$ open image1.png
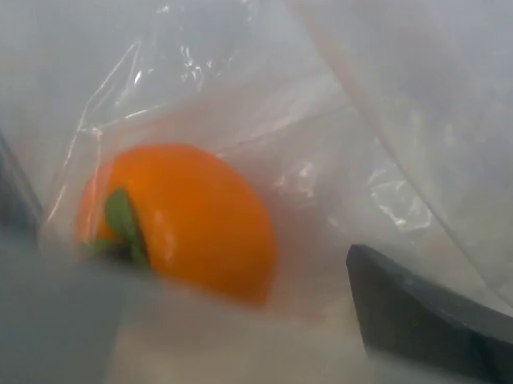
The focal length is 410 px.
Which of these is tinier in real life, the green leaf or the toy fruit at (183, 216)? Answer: the green leaf
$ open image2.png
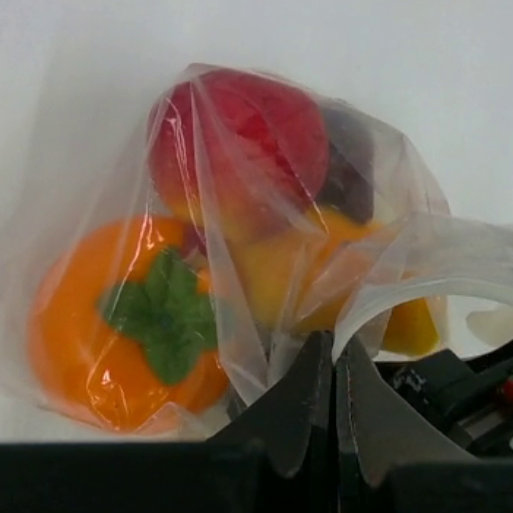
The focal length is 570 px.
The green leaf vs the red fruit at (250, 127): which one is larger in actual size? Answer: the red fruit
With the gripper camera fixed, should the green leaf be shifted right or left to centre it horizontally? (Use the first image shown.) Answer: right
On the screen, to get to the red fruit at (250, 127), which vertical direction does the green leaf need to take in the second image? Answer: up
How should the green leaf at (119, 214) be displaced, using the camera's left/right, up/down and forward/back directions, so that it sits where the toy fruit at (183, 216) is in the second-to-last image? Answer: right 2.1 cm, down 0.0 cm, back 0.5 cm
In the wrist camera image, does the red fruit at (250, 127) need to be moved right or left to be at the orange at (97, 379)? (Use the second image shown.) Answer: left
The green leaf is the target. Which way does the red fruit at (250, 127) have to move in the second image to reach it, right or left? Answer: left
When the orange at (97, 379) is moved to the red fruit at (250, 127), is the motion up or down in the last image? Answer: up
